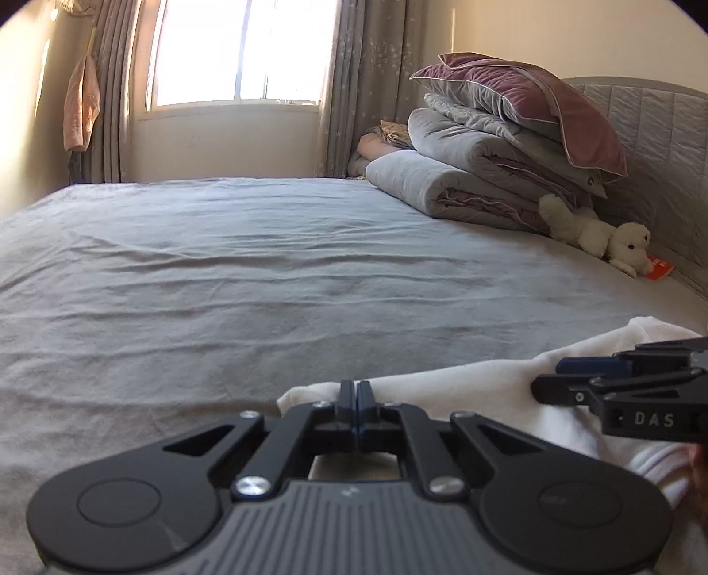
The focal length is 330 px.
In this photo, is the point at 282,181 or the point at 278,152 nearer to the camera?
the point at 282,181

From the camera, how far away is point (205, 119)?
1871mm

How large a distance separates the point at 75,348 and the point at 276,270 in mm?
217

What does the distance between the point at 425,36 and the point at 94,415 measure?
283.4 cm

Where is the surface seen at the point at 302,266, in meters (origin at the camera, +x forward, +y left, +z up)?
(0.363, 0.051, 0.050)

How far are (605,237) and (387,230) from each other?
52.0cm

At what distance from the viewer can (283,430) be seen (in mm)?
86

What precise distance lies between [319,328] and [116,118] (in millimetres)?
2408

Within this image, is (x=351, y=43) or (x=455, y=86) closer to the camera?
(x=455, y=86)

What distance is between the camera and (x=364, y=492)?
59 millimetres

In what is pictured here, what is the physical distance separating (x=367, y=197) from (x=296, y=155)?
1.523m

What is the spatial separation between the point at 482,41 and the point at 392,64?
807 mm

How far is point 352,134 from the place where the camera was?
2.071 metres

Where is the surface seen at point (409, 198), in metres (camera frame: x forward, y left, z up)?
(0.814, -0.155, 0.293)

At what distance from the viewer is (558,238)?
687mm

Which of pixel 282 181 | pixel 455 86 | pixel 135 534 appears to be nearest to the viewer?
pixel 135 534

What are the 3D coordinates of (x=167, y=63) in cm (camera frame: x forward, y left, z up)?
(162.7, 133.2, 182.1)

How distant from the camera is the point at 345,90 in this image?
190.3 centimetres

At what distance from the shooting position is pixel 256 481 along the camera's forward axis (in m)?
0.061

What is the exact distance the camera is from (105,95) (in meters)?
1.386

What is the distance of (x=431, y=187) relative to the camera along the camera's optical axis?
0.697 meters

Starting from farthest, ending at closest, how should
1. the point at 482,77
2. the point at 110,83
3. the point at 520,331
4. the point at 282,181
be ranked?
the point at 110,83
the point at 282,181
the point at 482,77
the point at 520,331

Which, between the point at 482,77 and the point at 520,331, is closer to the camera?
the point at 520,331
